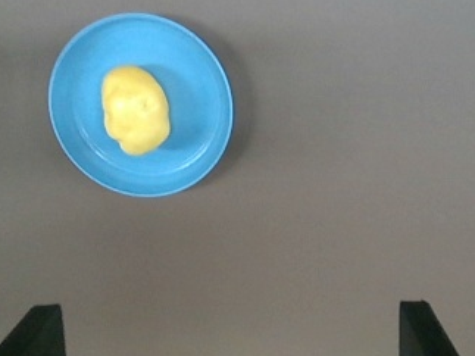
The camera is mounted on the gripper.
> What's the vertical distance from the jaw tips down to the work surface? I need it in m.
Approx. 0.441 meters.
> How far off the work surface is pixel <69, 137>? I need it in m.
Approx. 0.016 meters.
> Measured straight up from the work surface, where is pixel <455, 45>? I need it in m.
Approx. 0.000 meters.
